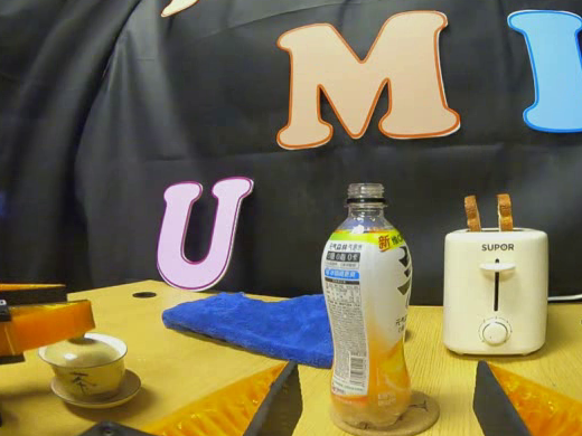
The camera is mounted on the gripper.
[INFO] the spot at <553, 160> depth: 521 mm
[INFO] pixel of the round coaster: <418, 413>
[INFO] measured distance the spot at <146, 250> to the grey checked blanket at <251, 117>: not in frame
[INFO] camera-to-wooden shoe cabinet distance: not in view
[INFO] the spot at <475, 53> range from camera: 569 mm
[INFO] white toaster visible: YES
